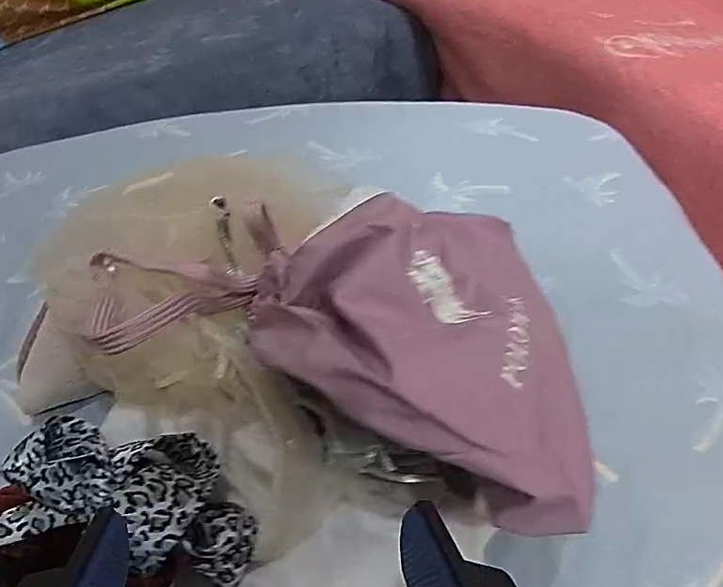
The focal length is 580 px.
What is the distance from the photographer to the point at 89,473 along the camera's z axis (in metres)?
0.160

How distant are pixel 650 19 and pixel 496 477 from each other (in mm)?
604

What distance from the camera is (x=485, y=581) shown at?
8.8 cm

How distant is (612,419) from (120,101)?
542mm

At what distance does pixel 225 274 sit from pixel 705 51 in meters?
0.529

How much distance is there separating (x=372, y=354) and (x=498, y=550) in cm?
10.0

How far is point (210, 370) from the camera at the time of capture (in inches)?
7.07

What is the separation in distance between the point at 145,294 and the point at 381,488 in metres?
0.097

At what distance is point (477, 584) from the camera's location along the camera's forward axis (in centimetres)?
8.7

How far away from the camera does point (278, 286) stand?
173 mm

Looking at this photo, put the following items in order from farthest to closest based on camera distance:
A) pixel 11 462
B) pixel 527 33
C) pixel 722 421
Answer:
pixel 527 33, pixel 722 421, pixel 11 462

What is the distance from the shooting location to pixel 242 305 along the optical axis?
195mm

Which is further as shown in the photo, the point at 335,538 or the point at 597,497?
the point at 597,497

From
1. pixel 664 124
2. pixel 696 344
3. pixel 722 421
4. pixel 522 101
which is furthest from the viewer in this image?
pixel 522 101

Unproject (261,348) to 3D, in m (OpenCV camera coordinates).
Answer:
(-0.027, 0.015, 0.157)

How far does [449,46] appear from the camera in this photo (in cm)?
64.6

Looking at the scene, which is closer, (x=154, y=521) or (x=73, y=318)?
(x=154, y=521)

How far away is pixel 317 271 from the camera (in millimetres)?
160

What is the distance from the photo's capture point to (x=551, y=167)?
0.369 m

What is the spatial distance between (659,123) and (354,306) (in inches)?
15.50

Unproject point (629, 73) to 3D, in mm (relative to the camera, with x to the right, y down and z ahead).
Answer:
(231, -191, 431)

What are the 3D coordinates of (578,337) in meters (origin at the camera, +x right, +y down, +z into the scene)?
(0.102, 0.018, 0.258)
